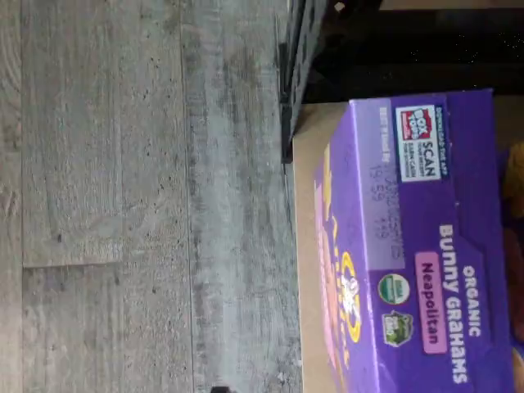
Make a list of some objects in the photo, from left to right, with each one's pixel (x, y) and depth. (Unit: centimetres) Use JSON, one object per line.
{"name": "black metal shelf", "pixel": [332, 51], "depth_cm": 29.4}
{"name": "purple bunny grahams box", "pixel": [408, 229], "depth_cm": 15.9}

